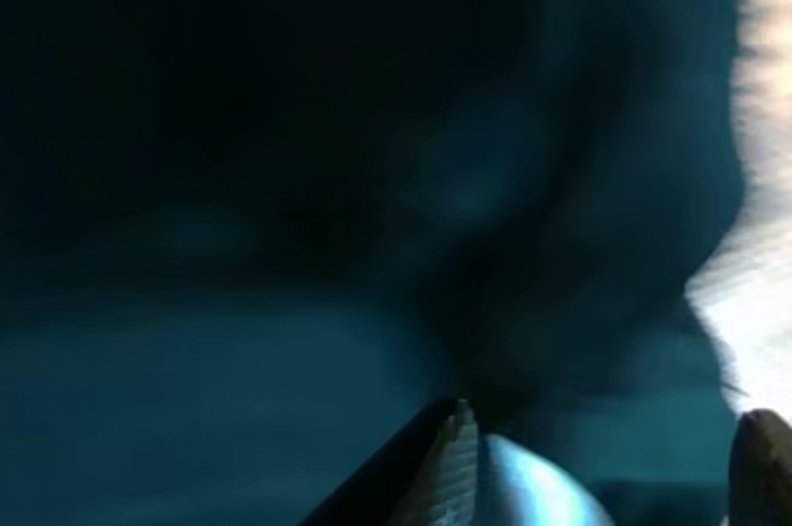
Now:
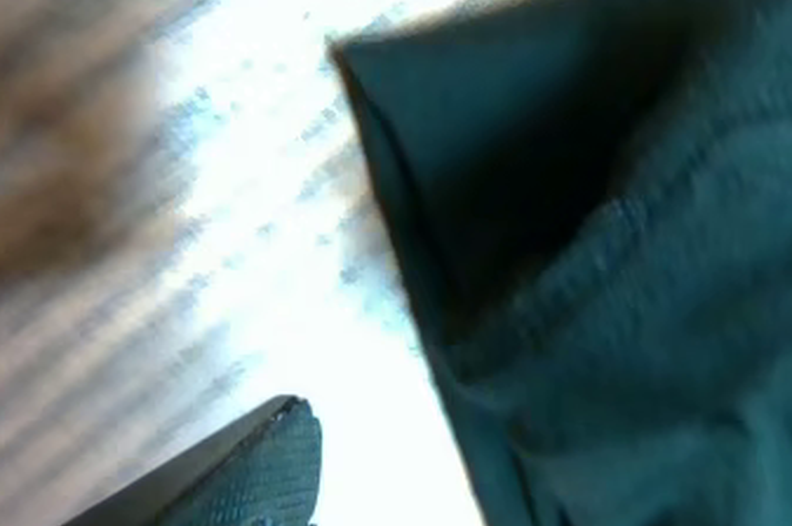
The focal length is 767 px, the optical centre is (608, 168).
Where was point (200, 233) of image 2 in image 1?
out of view
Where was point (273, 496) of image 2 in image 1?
on the gripper
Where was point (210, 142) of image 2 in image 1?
out of view
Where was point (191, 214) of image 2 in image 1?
out of view
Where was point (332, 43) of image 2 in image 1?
out of view
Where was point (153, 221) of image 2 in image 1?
out of view
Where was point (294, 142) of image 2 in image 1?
out of view
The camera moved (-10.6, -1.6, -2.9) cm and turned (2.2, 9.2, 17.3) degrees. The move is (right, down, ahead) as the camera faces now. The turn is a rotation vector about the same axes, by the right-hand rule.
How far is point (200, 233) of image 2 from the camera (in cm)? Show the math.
In image 1: out of view, so can't triangulate
Depth: about 11.4 cm
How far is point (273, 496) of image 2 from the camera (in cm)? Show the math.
In image 1: it moves with the camera, so can't triangulate
Depth: about 8.4 cm
